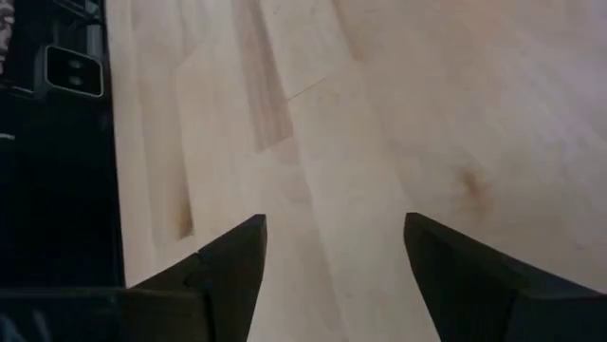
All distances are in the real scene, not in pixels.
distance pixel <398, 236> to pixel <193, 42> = 20.3 cm.
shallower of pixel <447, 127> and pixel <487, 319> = Pixel <487, 319>.
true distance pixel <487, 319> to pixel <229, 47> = 20.6 cm.
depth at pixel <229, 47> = 20.8 cm.
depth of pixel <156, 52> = 25.8 cm.
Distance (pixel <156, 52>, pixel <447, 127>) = 24.1 cm.
